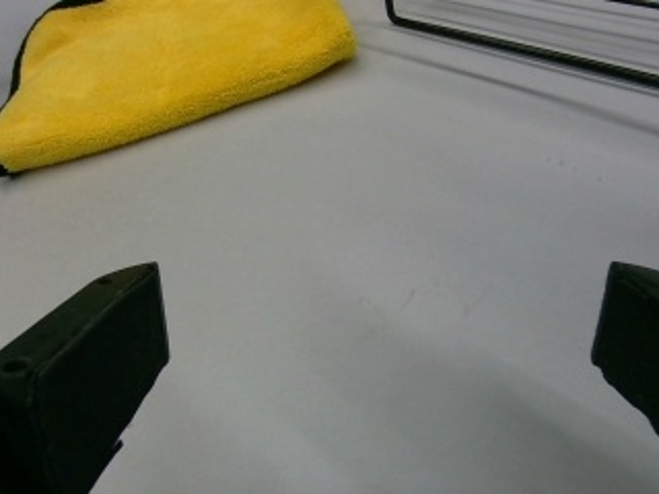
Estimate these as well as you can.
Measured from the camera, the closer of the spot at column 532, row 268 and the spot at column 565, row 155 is the spot at column 532, row 268.
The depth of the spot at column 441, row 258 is 15.7 centimeters.
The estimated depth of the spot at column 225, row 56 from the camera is 24.0 centimeters.
